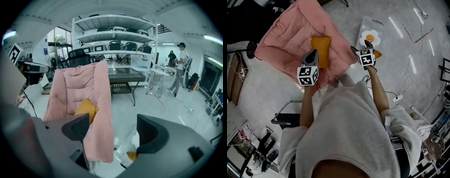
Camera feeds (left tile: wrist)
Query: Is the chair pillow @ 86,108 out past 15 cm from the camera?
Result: yes
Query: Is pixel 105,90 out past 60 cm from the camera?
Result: no
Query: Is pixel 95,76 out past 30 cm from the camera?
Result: yes
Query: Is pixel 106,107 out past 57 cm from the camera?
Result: no
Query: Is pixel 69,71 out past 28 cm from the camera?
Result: yes
